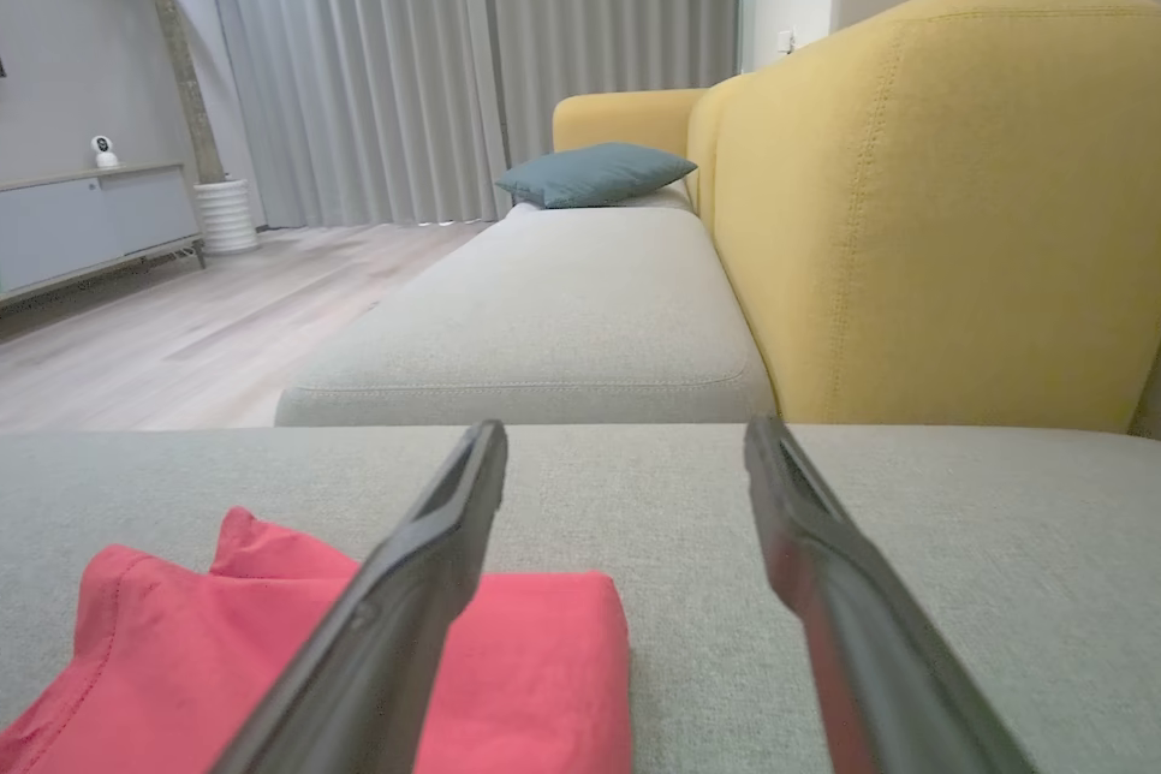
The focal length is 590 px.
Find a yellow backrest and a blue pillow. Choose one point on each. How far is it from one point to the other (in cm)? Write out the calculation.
Yellow backrest: at (960, 183), depth ≈ 45.0 cm
Blue pillow: at (602, 174), depth ≈ 165.7 cm
Offset across the image ≈ 53.7 cm
Depth offset = 165.7 - 45.0 = 120.7 cm
Straight-line distance = sqrt(offset across the image^2 + depth offset^2) = sqrt(53.7^2 + 120.7^2) = 132.1 cm
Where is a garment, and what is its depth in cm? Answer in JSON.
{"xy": [191, 637], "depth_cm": 20.0}
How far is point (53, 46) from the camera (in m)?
2.346
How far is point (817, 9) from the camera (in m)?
1.672
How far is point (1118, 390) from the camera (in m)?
0.515
